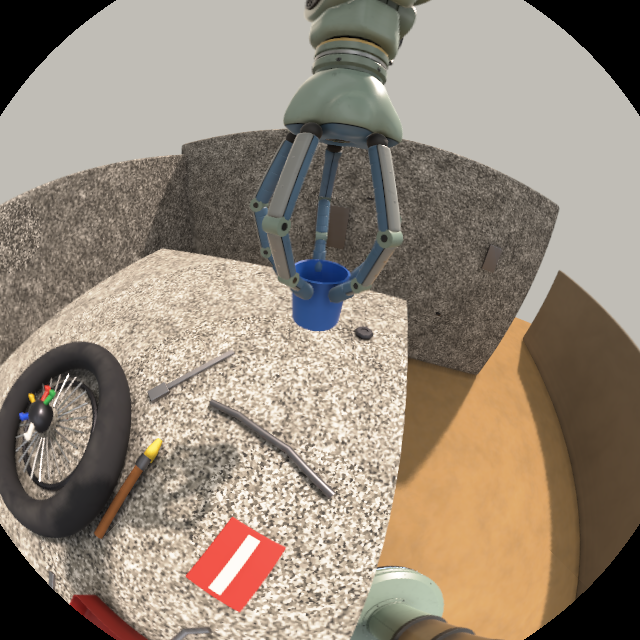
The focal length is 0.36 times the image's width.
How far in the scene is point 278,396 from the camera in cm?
40.3

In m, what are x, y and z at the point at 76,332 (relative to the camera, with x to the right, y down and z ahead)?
(-0.762, 0.039, 0.421)

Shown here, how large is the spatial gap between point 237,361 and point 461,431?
1.431 m

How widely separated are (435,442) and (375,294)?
3.317ft

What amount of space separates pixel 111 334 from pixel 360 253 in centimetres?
129.7

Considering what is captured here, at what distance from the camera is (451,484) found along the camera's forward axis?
0.873m

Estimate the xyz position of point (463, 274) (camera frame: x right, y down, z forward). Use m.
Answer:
(0.876, -0.278, 1.188)

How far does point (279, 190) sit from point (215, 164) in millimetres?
1669

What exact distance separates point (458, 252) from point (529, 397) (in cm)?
153.8

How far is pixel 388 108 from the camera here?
0.102 metres

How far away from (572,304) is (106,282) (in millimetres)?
3435

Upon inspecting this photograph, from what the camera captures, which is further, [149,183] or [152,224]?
[152,224]

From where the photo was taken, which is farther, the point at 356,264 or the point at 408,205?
the point at 356,264

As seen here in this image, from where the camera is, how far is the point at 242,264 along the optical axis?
84.8 centimetres

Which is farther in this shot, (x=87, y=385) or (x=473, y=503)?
(x=473, y=503)

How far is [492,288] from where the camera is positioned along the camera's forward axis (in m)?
1.157

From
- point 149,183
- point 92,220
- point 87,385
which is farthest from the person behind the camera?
point 149,183

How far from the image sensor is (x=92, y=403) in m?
0.274

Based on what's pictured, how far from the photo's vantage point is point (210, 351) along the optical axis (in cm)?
46.9

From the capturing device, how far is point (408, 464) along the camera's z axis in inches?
39.15

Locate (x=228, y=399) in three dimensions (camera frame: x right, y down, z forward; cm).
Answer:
(-16.8, 14.6, 38.1)

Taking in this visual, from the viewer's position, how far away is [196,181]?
134.6cm

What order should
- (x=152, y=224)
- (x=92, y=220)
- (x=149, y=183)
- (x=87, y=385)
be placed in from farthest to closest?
(x=152, y=224) → (x=149, y=183) → (x=92, y=220) → (x=87, y=385)
